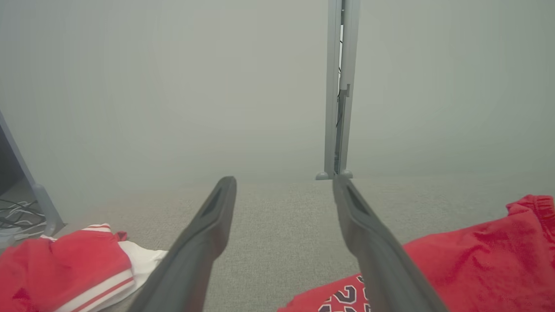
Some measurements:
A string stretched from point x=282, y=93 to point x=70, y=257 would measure 21.5 in.
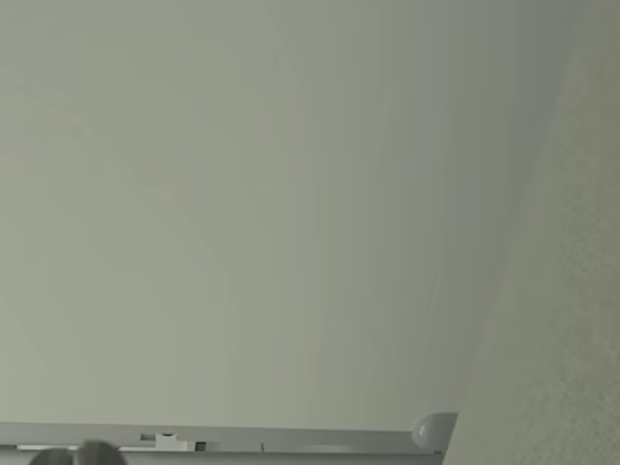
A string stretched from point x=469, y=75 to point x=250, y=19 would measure 6.4 in.
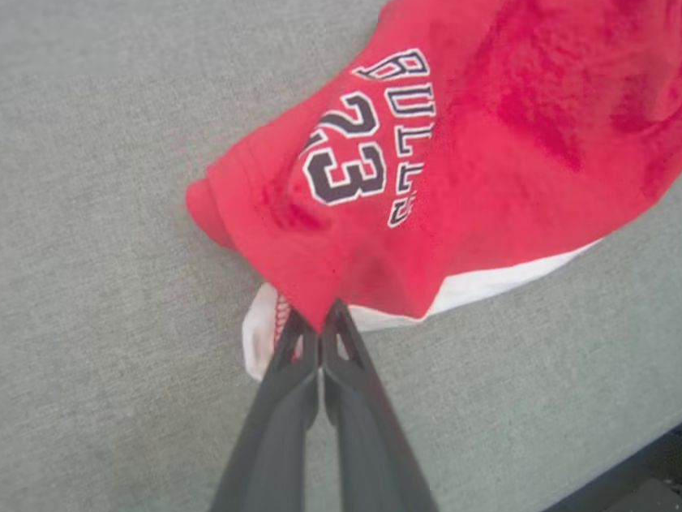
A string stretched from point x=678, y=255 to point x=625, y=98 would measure 3.7 in.
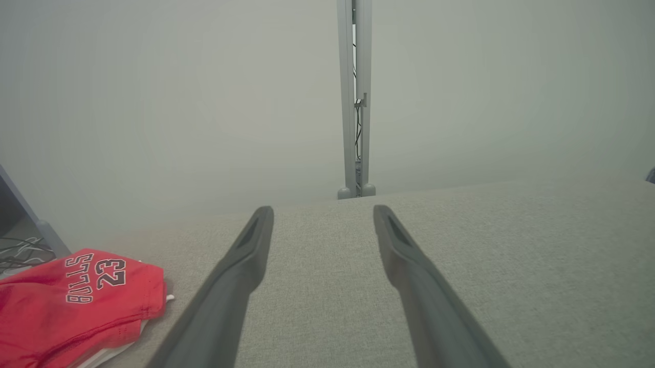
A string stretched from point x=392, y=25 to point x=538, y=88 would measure 17.0 in.
